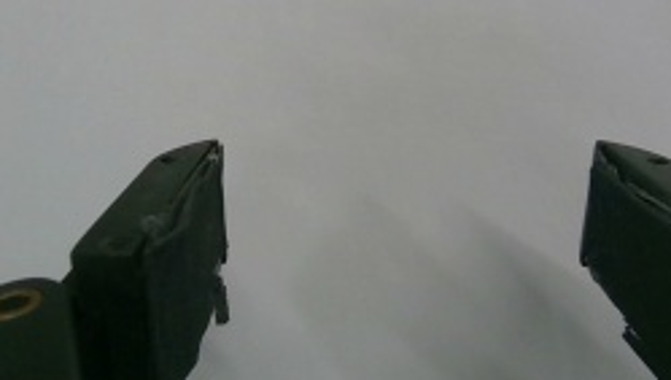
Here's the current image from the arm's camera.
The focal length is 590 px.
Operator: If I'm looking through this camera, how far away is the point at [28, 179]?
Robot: 5.8 in
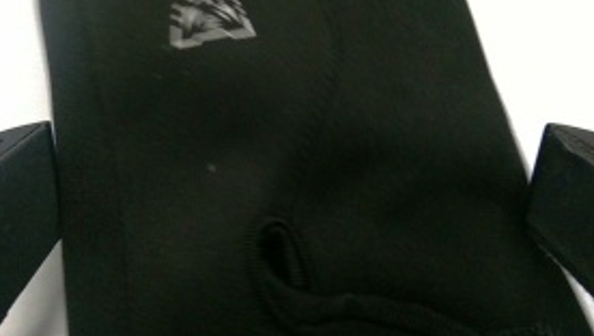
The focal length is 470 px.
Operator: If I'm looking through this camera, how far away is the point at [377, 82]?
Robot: 4.1 in
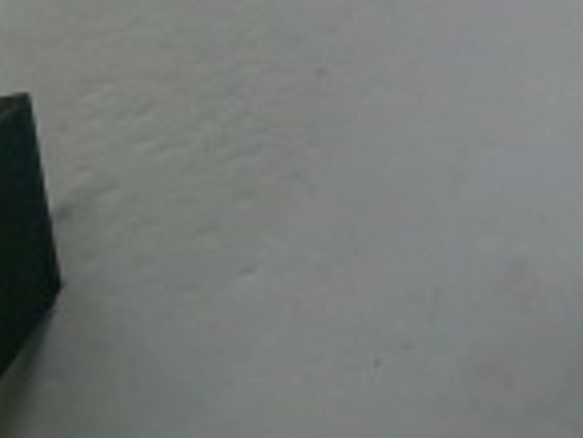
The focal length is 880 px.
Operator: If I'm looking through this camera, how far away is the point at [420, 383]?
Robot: 3.8 in
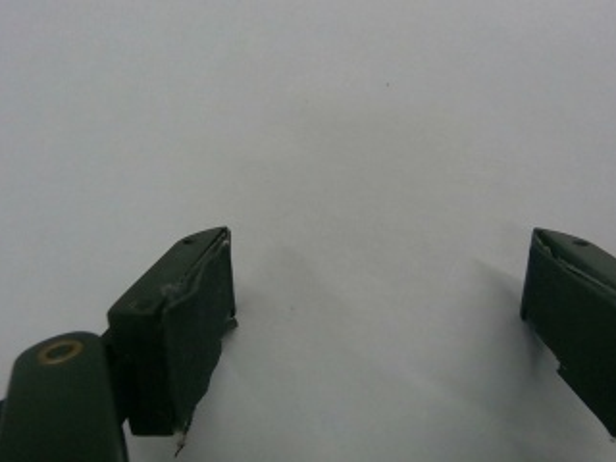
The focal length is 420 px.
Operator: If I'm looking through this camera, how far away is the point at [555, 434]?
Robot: 3.7 in
